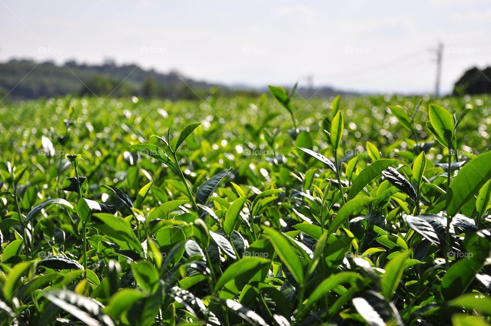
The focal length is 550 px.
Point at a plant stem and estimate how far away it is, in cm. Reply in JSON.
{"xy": [448, 216], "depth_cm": 55.5}
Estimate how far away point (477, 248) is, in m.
0.536
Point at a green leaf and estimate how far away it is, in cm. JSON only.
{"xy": [331, 286], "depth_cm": 52.6}
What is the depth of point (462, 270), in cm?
52.9
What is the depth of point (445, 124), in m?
0.647
